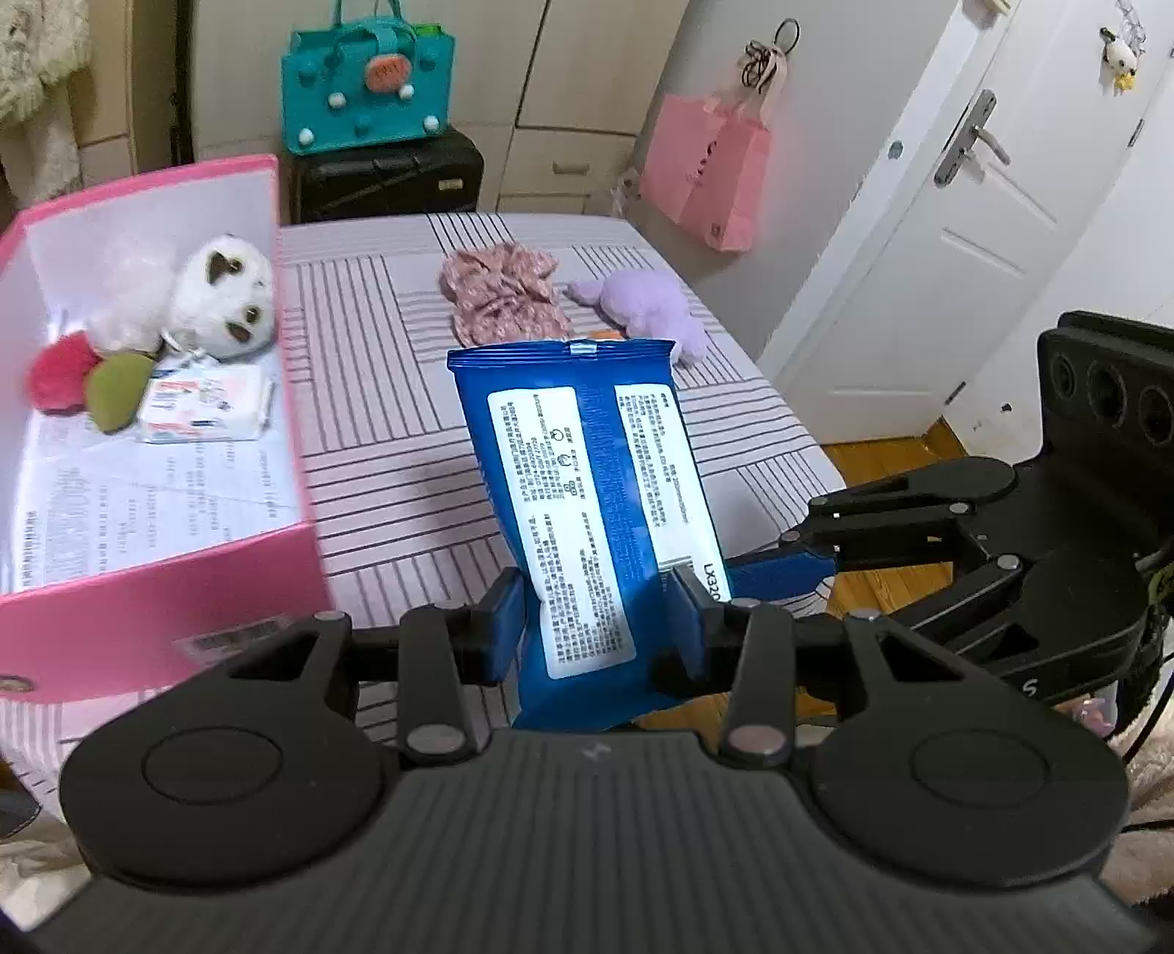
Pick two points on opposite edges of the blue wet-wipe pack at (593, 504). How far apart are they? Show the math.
Actual size ≈ 12.2 cm
Endpoints: (563, 342), (634, 717)
Size in pixels = √((634 − 563)² + (717 − 342)²) = 382 px
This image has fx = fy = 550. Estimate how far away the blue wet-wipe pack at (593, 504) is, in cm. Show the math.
Distance = focal length × actual size ÷ size in pixels = 550 × 12.2 ÷ 382 = 17.6 cm
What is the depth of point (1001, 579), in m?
0.120
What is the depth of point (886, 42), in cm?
61.2
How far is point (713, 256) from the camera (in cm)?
110.2
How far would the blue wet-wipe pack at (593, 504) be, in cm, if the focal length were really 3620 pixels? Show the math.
Distance = focal length × actual size ÷ size in pixels = 3620 × 12.2 ÷ 382 = 115.6 cm
